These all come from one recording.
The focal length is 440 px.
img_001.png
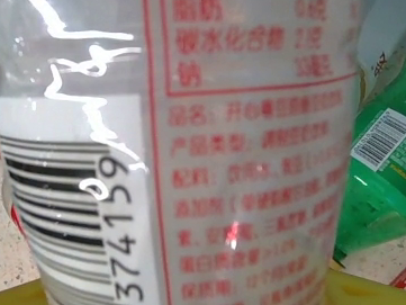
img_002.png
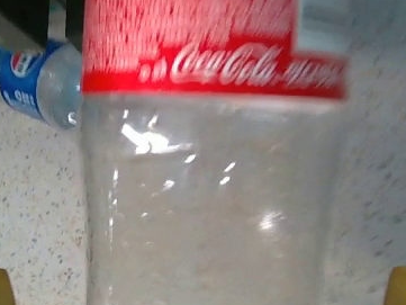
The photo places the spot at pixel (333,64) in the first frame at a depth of 2.4 inches.
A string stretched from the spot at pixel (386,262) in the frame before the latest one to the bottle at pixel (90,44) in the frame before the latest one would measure 9.8 inches.
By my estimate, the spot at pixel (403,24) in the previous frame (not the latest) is 10.0 inches from the camera.
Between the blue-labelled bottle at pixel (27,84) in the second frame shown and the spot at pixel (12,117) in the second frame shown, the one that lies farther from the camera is the spot at pixel (12,117) in the second frame shown.
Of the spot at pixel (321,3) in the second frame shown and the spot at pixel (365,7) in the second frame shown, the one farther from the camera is the spot at pixel (365,7) in the second frame shown.
